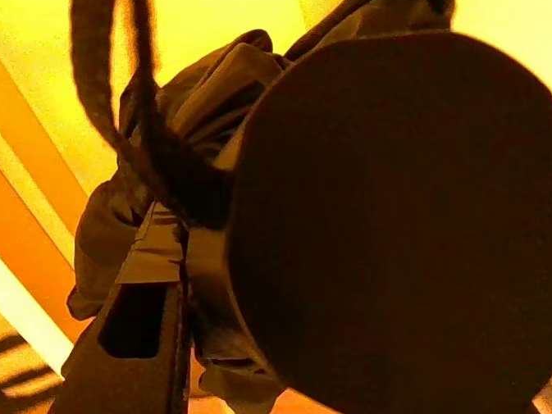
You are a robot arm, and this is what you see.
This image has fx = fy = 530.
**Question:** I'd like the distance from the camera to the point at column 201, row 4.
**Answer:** 31.9 cm or so.

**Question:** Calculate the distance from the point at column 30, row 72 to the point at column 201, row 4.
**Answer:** 11.3 cm

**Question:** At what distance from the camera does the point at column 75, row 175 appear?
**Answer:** Its depth is about 34.5 cm.

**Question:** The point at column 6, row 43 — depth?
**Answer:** Around 30.4 cm.

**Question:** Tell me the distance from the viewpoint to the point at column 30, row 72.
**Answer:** 31.6 cm or so.

